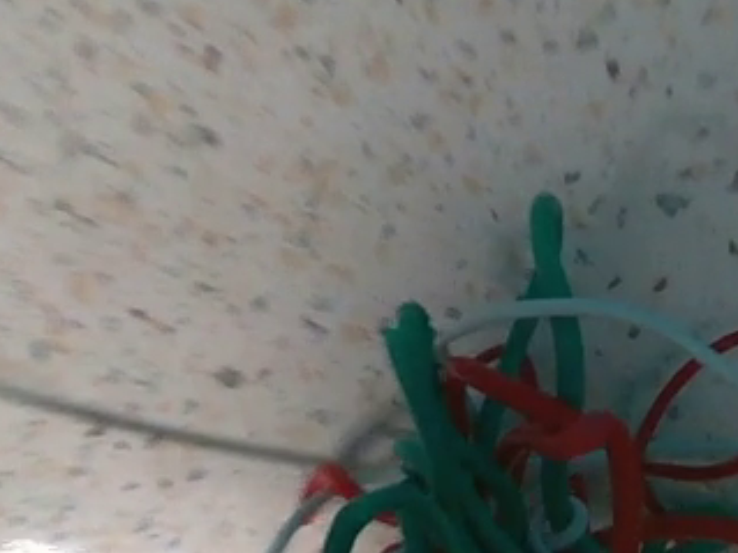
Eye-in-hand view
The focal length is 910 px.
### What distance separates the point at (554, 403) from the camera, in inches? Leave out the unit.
4.3

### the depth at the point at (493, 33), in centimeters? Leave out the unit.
13.1

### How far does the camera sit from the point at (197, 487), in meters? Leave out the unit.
0.142

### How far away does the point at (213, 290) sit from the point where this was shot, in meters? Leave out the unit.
0.140

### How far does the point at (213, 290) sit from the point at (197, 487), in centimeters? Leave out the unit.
3.0

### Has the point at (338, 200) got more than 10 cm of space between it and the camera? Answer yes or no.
Yes.

